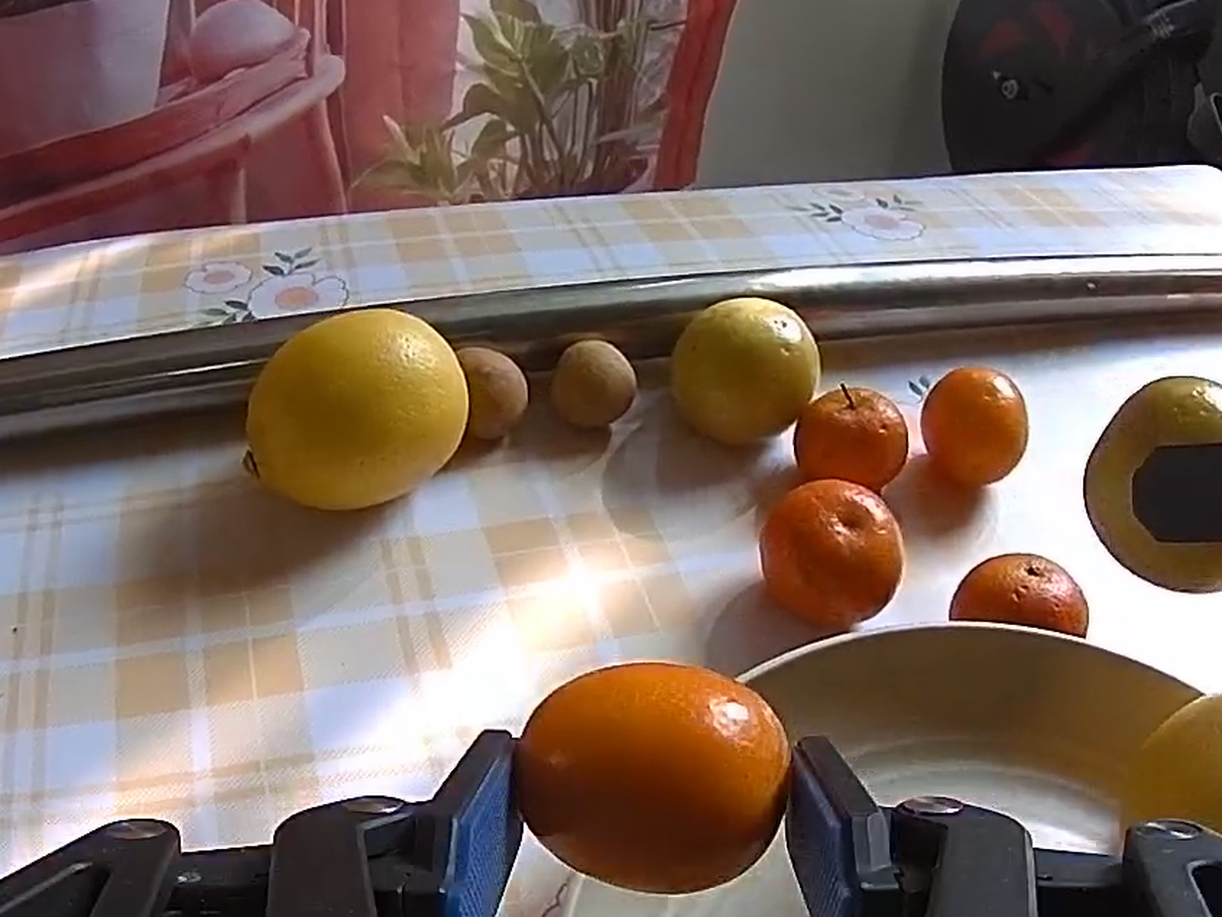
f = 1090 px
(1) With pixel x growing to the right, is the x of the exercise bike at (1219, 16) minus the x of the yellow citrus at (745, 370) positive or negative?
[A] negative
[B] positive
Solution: B
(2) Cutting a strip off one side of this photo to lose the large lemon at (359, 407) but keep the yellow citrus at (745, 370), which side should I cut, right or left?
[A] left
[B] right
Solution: A
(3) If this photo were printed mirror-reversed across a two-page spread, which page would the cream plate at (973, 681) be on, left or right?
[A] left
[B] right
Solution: A
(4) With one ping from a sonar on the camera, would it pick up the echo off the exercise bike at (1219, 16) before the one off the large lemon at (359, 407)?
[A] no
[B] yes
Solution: A
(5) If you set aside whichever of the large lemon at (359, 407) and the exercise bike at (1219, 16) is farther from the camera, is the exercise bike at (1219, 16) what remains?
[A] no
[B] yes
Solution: A
